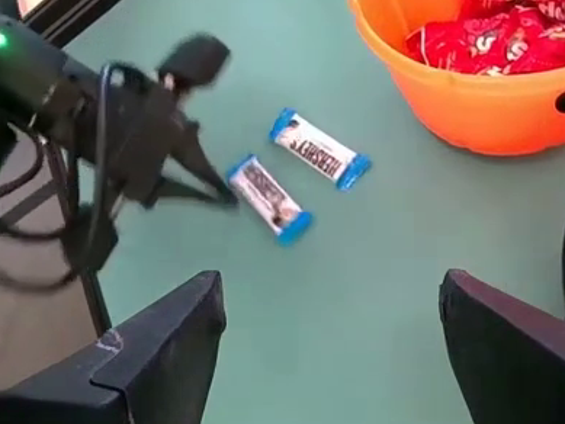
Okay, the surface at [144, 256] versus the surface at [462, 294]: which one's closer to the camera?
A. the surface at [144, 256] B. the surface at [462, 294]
B.
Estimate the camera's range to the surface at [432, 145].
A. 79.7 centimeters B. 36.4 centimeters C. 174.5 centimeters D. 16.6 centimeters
B.
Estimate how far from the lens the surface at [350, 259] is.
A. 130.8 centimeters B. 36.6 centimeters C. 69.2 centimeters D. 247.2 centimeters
B.
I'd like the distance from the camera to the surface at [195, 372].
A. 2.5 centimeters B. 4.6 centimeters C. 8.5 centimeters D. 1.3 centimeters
C.
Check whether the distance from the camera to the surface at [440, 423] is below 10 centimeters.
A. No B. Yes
A.
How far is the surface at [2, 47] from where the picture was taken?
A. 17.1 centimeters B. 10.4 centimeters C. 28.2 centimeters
C.
